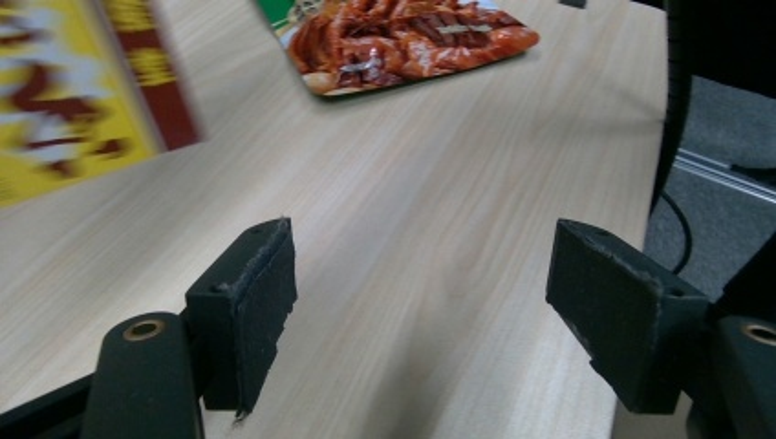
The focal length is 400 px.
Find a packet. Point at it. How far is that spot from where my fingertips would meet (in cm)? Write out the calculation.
Where the fingertips would meet: pixel (424, 242), depth ≈ 11.2 cm
Packet: pixel (363, 44), depth ≈ 24.4 cm
Ahead = object depth - fingertip depth = 24.4 - 11.2 = 13.2 cm
Right of the fingertips ≈ -2.5 cm
Down from the fingertips ≈ -11.4 cm
Straight-line distance = √(ahead² + right² + down²) = √(13.2² + (-2.5)² + (-11.4)²) = 17.6 cm
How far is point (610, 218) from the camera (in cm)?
19.3
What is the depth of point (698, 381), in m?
0.065
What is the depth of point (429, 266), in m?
0.172
